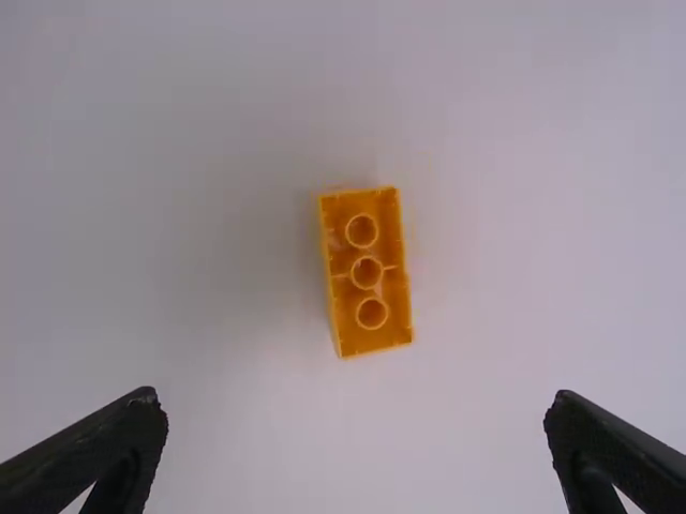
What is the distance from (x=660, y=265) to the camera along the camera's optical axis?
8.92 inches

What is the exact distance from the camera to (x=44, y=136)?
0.493 ft

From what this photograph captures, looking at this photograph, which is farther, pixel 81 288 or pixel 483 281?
pixel 483 281

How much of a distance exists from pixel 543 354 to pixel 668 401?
95 mm

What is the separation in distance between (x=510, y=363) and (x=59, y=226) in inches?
8.24

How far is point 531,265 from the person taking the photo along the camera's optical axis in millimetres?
207

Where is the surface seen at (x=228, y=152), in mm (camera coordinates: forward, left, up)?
(166, 49, 43)

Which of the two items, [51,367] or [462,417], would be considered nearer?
[51,367]

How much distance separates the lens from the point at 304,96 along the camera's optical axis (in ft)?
0.559

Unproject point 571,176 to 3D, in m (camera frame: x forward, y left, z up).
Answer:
(0.205, -0.108, 0.042)

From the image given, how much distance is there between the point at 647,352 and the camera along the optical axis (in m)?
0.233

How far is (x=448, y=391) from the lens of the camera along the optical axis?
20.6 cm

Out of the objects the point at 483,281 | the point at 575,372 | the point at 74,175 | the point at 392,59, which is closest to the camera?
the point at 74,175

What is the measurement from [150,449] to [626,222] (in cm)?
23.5

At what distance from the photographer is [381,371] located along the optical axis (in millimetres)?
196

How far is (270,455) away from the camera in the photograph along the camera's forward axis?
0.619ft
